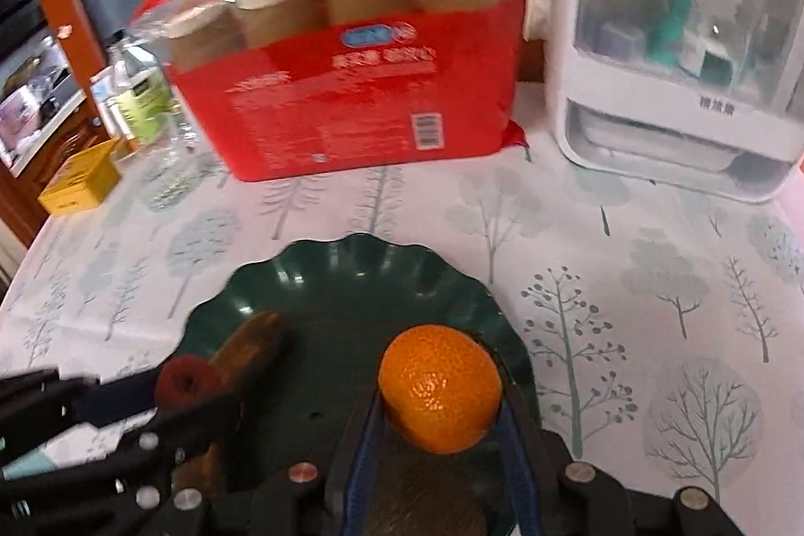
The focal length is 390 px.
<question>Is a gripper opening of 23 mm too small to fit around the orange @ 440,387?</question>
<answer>yes</answer>
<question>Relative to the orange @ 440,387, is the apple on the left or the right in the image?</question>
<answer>left</answer>
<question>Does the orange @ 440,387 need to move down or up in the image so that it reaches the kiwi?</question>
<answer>down</answer>
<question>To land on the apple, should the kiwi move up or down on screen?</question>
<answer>up</answer>
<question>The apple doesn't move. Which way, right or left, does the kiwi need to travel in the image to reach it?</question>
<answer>left</answer>
